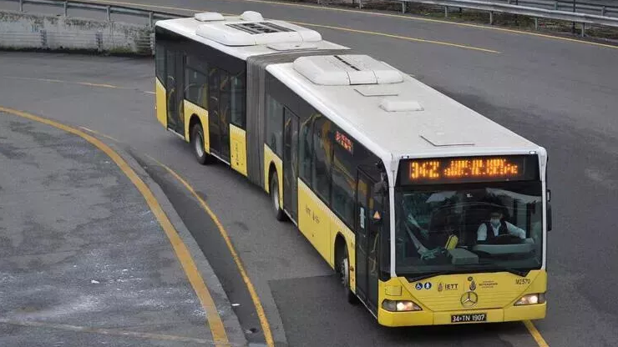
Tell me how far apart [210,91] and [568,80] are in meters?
10.9

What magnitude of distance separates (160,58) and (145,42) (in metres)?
12.1

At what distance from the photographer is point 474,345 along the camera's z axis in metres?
13.1

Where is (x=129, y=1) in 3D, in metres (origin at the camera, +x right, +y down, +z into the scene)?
(-7.18, -6.92, 46.28)

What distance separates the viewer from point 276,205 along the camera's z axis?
18860 millimetres

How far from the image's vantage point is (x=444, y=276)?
41.9 feet

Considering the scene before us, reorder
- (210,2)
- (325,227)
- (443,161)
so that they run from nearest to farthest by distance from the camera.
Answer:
(443,161)
(325,227)
(210,2)

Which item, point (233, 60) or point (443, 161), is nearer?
point (443, 161)

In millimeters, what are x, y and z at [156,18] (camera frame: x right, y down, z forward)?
(-4982, -5064, 37719)

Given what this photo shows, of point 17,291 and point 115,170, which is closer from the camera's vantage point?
point 17,291

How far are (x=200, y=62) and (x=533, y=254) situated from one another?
11.0 metres

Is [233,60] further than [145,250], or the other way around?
[233,60]

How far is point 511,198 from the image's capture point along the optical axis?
1276 centimetres

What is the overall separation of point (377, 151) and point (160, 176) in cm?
972

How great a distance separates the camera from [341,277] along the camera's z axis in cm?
1505

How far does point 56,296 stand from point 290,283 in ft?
10.2

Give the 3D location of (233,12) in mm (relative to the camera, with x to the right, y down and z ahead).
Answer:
(-2720, -5816, 41529)

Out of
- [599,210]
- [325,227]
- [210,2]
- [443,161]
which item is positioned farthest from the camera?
[210,2]

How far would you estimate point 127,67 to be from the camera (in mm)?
35064

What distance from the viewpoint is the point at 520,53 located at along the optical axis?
107 feet

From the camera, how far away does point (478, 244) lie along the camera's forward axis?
12.7m

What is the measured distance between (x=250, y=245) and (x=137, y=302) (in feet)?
11.3

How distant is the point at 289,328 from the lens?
45.0 feet
